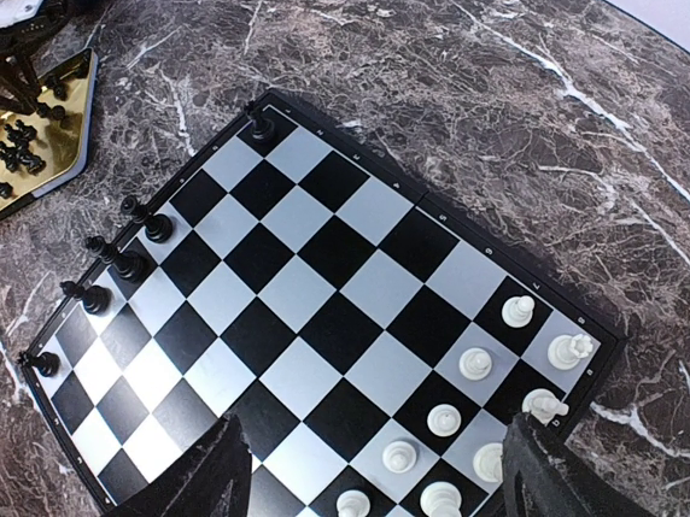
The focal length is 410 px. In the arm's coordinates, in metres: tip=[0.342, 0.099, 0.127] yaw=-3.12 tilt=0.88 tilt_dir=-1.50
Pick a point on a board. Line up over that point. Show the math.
Board: at (311, 303)
Going straight down, the gripper lands at: (391, 423)
Gap right in the picture ≈ -0.042 m
Gap up in the picture ≈ 0.063 m
Picture right, in the arm's axes = (cos(yaw), sin(yaw)) = (cos(-3.12), sin(-3.12)) = (-1.000, -0.022)
Picture up, in the arm's axes = (-sin(yaw), cos(yaw)) = (0.022, -1.000)
Move = gap right × picture right + gap up × picture up = -0.042 × (-1.000, -0.022) + 0.063 × (0.022, -1.000) = (0.043, -0.062) m
Goal = tip + move = (0.342, 0.099) + (0.043, -0.062) = (0.385, 0.037) m
Distance to move = √(0.043² + (-0.062)²) = 0.075 m
Lined up before moving (within 0.02 m)? 0.075 ≥ 0.02, so no
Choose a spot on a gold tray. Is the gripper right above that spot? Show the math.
Gold tray: at (60, 144)
Going straight down, the gripper lands at: (391, 423)
Gap right in the picture ≈ -0.308 m
Gap up in the picture ≈ 0.214 m
Picture right, in the arm's axes = (cos(yaw), sin(yaw)) = (cos(-3.12), sin(-3.12)) = (-1.000, -0.022)
Picture up, in the arm's axes = (-sin(yaw), cos(yaw)) = (0.022, -1.000)
Move = gap right × picture right + gap up × picture up = -0.308 × (-1.000, -0.022) + 0.214 × (0.022, -1.000) = (0.313, -0.207) m
Goal = tip + move = (0.342, 0.099) + (0.313, -0.207) = (0.655, -0.108) m
Distance to move = √(0.313² + (-0.207)²) = 0.375 m
Lined up (within 0.02 m)? 0.375 ≥ 0.02, so no
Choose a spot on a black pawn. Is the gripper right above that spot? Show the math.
Black pawn: at (159, 228)
Going straight down, the gripper lands at: (391, 423)
Gap right in the picture ≈ -0.141 m
Gap up in the picture ≈ 0.107 m
Picture right, in the arm's axes = (cos(yaw), sin(yaw)) = (cos(-3.12), sin(-3.12)) = (-1.000, -0.022)
Picture up, in the arm's axes = (-sin(yaw), cos(yaw)) = (0.022, -1.000)
Move = gap right × picture right + gap up × picture up = -0.141 × (-1.000, -0.022) + 0.107 × (0.022, -1.000) = (0.143, -0.104) m
Goal = tip + move = (0.342, 0.099) + (0.143, -0.104) = (0.485, -0.005) m
Distance to move = √(0.143² + (-0.104)²) = 0.177 m
Lined up (within 0.02 m)? 0.177 ≥ 0.02, so no
